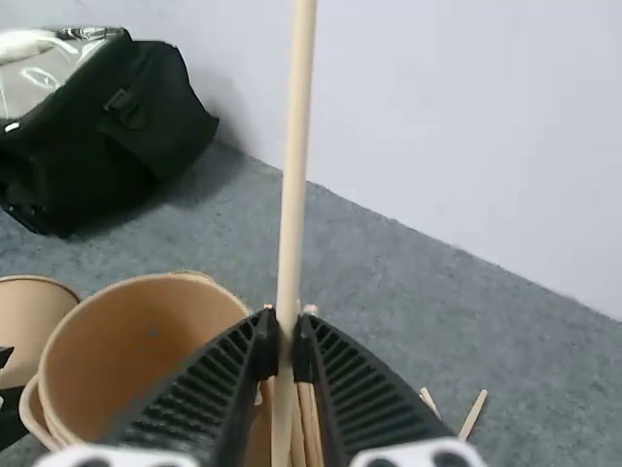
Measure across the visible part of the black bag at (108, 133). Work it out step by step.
Physical size ≈ 23.8 cm
Endpoints: (108, 28), (108, 214)
Size in the image = 214 − 28 = 186 px
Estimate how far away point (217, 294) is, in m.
0.195
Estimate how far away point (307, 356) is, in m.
0.120
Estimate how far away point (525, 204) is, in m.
0.480
